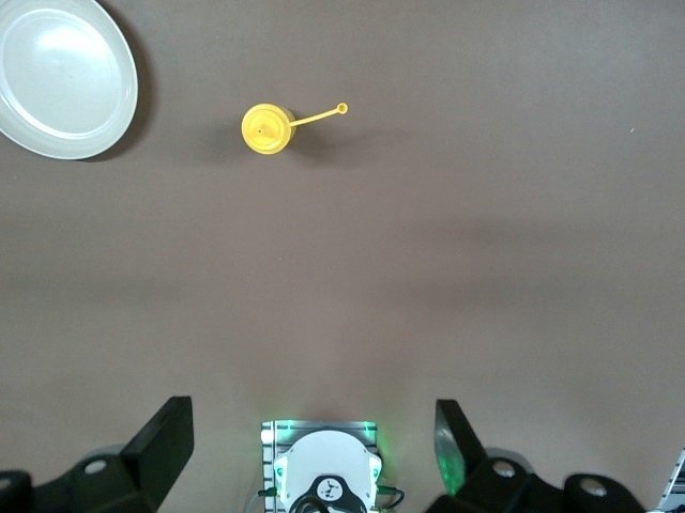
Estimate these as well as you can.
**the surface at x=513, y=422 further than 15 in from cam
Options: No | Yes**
Yes

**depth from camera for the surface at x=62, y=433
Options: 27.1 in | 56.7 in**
27.1 in

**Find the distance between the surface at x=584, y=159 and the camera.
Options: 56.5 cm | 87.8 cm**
56.5 cm

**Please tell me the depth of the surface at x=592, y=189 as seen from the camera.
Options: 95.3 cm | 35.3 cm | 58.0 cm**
58.0 cm

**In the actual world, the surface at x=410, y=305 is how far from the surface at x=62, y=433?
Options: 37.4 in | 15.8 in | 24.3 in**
24.3 in

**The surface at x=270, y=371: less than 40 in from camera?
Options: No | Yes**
Yes

